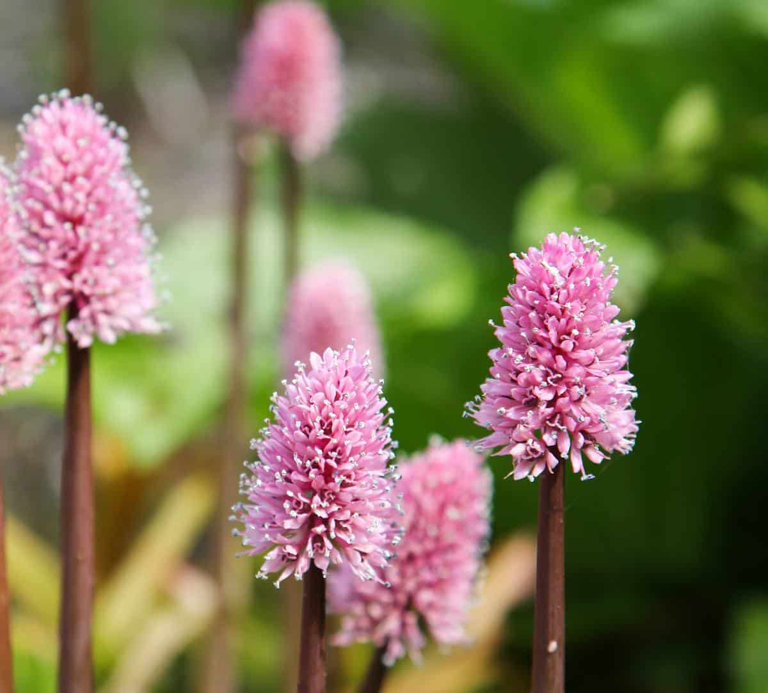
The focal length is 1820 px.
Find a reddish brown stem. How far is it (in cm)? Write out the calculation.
Location: (289, 210)
Opposite edges: (287, 144), (289, 282)
Size in the image = sqrt((289 - 287)^2 + (282 - 144)^2) = 138 px
True size ≈ 4.4 cm
Distance from the camera = focal length * true size / size in the image = 1820 * 4.4 / 138 = 58.0 cm
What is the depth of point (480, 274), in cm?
81.1
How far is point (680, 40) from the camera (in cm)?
84.5
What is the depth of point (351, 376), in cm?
33.3
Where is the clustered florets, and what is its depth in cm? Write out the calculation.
Location: (84, 224)
Opposite edges: (59, 93), (107, 341)
Size in the image = sqrt((107 - 59)^2 + (341 - 93)^2) = 253 px
True size ≈ 5.1 cm
Distance from the camera = focal length * true size / size in the image = 1820 * 5.1 / 253 = 36.7 cm
